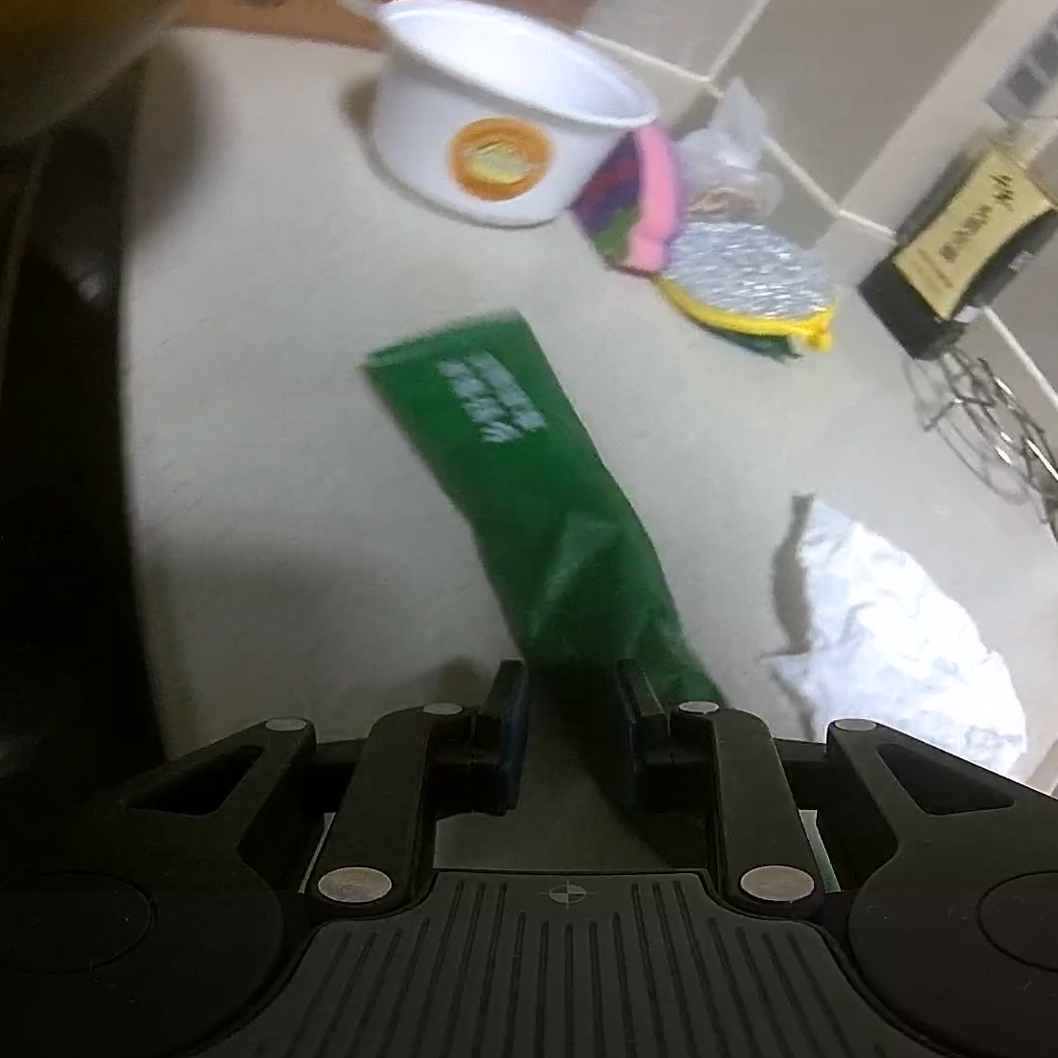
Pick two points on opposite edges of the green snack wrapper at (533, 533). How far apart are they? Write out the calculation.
Physical span ~ 4.7 cm
Endpoints: (481, 563), (619, 486)
Apparent span = sqrt((619 - 481)**2 + (563 - 486)**2) = 158 px
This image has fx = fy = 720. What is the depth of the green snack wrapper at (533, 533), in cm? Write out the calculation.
Depth = focal length * physical span / apparent span = 720 * 4.7 / 158 = 21.4 cm
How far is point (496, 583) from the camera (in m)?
0.209
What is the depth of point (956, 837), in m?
0.061
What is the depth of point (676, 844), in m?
0.187
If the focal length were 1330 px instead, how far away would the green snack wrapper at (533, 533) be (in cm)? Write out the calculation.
Depth = focal length * physical span / apparent span = 1330 * 4.7 / 158 = 39.6 cm
